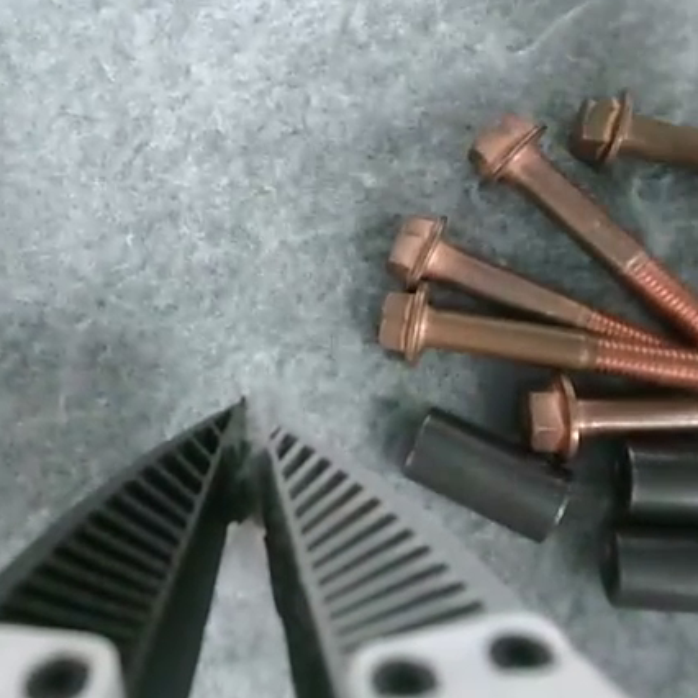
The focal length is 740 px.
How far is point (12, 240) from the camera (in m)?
0.21
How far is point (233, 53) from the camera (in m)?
0.21
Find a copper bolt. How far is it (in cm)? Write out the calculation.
Pixel: (415, 326)
Edge pixels: (382, 319), (695, 351)
Size in the image = √((695 − 382)² + (351 − 319)²) = 315 px
Physical size ≈ 6.9 cm
Depth = focal length × physical size ÷ size in the image = 740 × 6.9 ÷ 315 = 16.2 cm
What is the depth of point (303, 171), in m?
0.20
